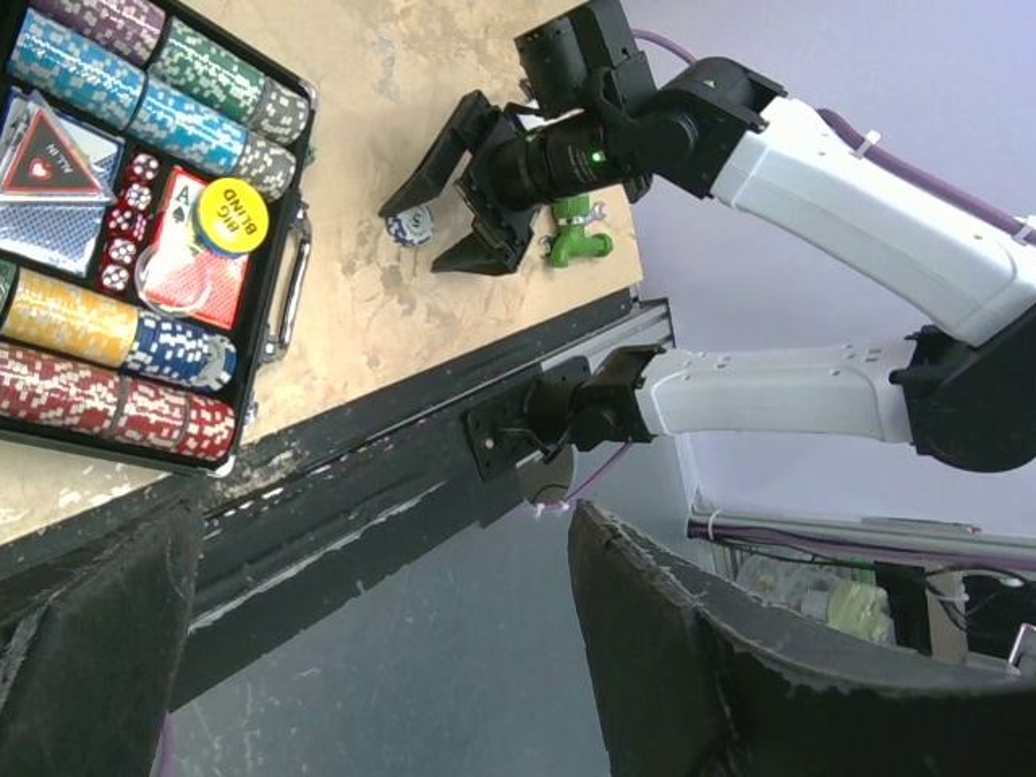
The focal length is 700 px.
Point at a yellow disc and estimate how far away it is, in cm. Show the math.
Pixel: (229, 214)
Edge pixels: (198, 200), (266, 234)
Size in pixels = √((266 - 198)² + (234 - 200)²) = 76 px
True size ≈ 4.9 cm
Distance from the camera = focal length · true size / size in pixels = 700 · 4.9 / 76 = 45.1 cm
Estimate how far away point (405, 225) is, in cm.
61.0
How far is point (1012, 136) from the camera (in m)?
0.602
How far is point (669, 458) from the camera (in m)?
0.894
